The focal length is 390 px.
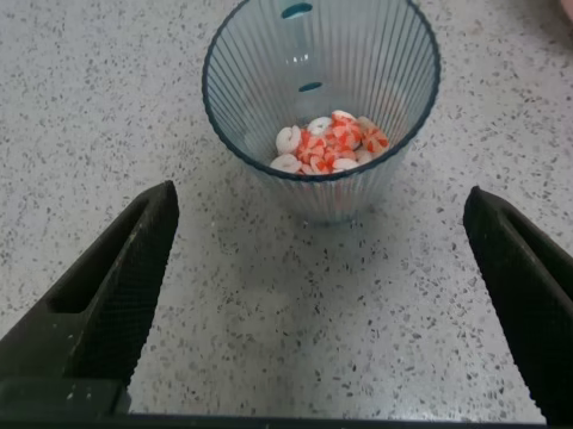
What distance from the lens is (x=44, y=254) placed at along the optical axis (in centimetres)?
25.4

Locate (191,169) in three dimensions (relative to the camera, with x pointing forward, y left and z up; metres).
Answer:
(0.254, 0.062, 0.029)

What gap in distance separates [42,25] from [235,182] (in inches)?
8.45

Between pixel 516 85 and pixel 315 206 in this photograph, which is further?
pixel 516 85

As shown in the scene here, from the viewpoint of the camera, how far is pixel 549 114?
229 millimetres

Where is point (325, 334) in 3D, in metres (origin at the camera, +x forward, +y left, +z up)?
(0.218, -0.022, -0.068)

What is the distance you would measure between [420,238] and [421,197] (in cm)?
2.5

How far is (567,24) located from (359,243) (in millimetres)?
193

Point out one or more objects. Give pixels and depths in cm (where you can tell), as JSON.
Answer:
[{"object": "cup", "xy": [321, 72]}, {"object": "solid", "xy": [328, 142], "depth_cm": 22.5}]

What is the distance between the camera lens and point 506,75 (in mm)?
239

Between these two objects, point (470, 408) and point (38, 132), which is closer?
point (470, 408)

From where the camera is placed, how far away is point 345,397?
208mm

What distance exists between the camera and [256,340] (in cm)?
22.2

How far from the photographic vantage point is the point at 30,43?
300 mm

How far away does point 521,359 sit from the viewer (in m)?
0.093

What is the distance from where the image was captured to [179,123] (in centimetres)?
26.4

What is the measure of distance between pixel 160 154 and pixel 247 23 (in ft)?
0.427
